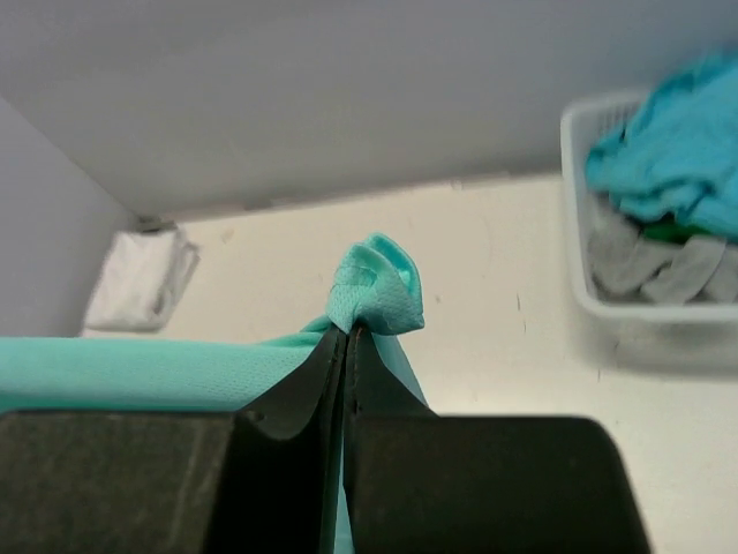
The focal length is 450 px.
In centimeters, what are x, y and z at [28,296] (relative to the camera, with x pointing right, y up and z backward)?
(-64.3, -2.3, -84.2)

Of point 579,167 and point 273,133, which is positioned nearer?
point 579,167

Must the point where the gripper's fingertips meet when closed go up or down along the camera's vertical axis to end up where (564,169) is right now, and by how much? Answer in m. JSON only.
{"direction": "up", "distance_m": 0.165}

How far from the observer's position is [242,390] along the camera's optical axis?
15.3cm

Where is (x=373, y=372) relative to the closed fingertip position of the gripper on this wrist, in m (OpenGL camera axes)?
(0.007, -0.003, 0.050)

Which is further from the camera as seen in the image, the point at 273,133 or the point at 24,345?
the point at 273,133

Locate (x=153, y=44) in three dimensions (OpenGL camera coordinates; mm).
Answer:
(-325, 361, -673)

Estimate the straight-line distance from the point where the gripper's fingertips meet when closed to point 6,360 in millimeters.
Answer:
133

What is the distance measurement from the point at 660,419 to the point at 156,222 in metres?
1.031

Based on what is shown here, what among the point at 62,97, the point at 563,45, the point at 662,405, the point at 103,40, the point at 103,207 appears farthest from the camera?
the point at 103,207

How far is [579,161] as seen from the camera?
2.011ft

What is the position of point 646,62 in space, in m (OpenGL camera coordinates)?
(0.356, 0.284, -0.573)

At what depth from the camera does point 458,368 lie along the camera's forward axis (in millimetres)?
584

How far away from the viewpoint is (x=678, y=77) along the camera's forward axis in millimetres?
567

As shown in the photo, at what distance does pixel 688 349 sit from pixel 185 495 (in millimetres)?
606

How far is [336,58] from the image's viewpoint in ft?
2.105

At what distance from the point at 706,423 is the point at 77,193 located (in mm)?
1122

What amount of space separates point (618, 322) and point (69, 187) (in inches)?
40.40

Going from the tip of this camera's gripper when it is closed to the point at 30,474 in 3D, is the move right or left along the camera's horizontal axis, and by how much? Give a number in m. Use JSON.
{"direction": "left", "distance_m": 0.017}

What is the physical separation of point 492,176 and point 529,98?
15.1 centimetres

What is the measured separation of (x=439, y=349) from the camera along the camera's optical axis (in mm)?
608

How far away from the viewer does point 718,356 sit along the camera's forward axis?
1.609 feet

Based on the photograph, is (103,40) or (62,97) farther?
(62,97)

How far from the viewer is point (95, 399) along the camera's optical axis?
163 mm

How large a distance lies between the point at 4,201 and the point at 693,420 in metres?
1.098

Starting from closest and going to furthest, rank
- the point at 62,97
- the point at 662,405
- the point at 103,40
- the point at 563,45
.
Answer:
the point at 662,405 → the point at 563,45 → the point at 103,40 → the point at 62,97

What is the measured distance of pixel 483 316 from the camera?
2.012 feet
